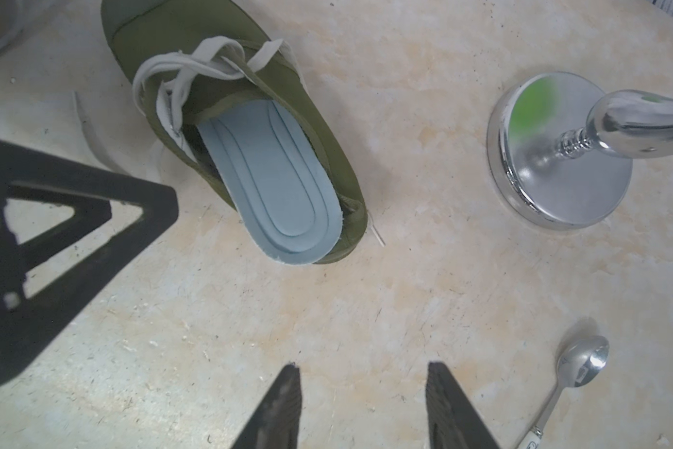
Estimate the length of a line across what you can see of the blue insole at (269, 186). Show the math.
True span ~ 5.8 cm
Opposite edges: (234, 205), (318, 160)
Apparent span = sqrt((318 - 234)**2 + (205 - 160)**2) = 95 px
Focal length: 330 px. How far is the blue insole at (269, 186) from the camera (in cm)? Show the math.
Distance from the camera = focal length * true span / apparent span = 330 * 5.8 / 95 = 20.1 cm
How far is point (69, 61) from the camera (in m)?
0.26
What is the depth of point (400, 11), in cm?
32.5
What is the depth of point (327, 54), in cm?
30.4
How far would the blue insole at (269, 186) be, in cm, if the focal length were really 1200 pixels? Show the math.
Distance from the camera = focal length * true span / apparent span = 1200 * 5.8 / 95 = 73.3 cm
